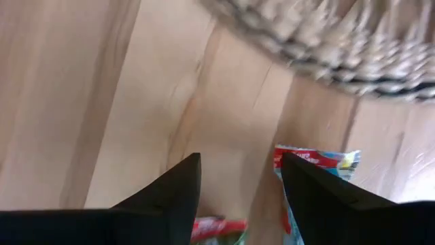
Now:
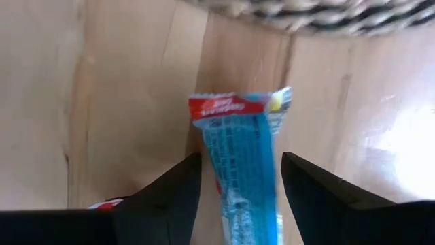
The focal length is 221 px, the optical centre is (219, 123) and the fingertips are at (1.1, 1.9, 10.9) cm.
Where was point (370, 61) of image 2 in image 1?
[423, 124]
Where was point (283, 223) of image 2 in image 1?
out of view
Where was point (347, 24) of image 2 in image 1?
[405, 93]
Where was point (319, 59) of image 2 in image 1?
[379, 119]
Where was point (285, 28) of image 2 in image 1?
[355, 92]
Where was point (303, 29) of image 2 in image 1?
[369, 94]
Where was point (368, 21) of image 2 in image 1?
[423, 92]
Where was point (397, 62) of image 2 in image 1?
out of view
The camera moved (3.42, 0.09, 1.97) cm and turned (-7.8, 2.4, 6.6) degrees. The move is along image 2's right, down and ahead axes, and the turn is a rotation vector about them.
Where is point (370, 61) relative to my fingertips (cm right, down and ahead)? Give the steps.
Same point in image 1: (423, 124)
Lens distortion: small
Corrected for the turn = (423, 124) rotated by (7.8, -2.4, -6.6) degrees = (407, 72)
Shift in x = 407 - 370 = 37 px
Pixels from centre = 407 - 219 = 188 px
Depth = (focal length * move right - pixels from centre * move ahead) / shift = (221 * 3.42 - 188 * 1.97) / 37 = (755.82 - 370.36) / 37 = 385.46 / 37 = 10.4 cm
Right of the camera = (x - centre x) * depth / focal length = (370 - 219) * 10.4 / 221 = 7.1 cm
Down from the camera = (y - centre y) * depth / focal length = (61 - 123) * 10.4 / 221 = -2.9 cm
Offset = (right, down, depth) - fingertips = (7.1, -2.9, 10.4) - (1.1, 1.9, 10.9) = (6.0, -4.8, -0.5) cm
Is that point where the fingertips would close? no
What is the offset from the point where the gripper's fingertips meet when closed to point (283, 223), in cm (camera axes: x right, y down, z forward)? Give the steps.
Same point in image 1: out of view, so can't triangulate
Estimated depth: about 11.7 cm
Right of the camera = (x - centre x) * depth / focal length = (283 - 219) * 11.7 / 221 = 3.4 cm
Down from the camera = (y - centre y) * depth / focal length = (223 - 123) * 11.7 / 221 = 5.3 cm
Offset = (right, down, depth) - fingertips = (3.4, 5.3, 11.7) - (1.1, 1.9, 10.9) = (2.3, 3.4, 0.8) cm
Is that point where the fingertips would close? no
